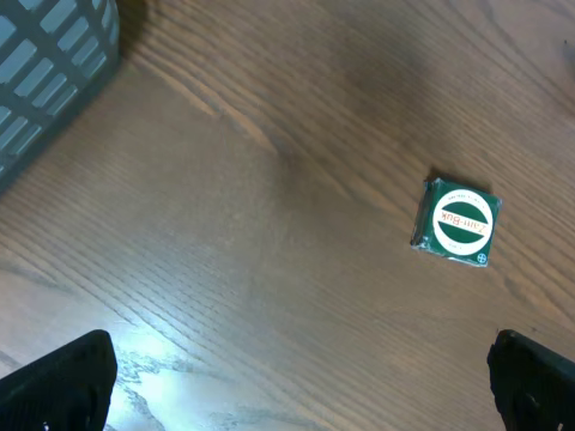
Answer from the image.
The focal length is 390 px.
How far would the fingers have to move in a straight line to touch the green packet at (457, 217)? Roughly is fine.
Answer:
27 centimeters
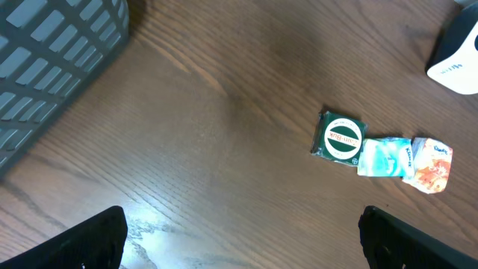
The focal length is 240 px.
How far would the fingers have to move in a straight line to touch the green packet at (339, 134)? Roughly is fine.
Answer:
27 centimeters
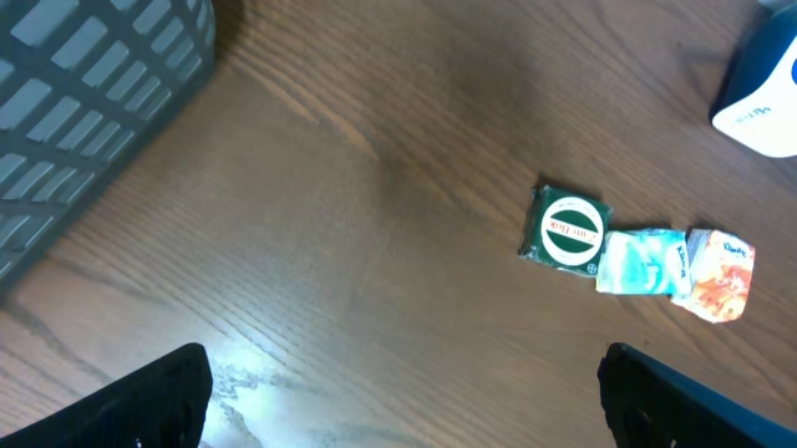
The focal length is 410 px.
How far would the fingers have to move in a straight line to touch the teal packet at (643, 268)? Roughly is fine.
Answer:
31 centimeters
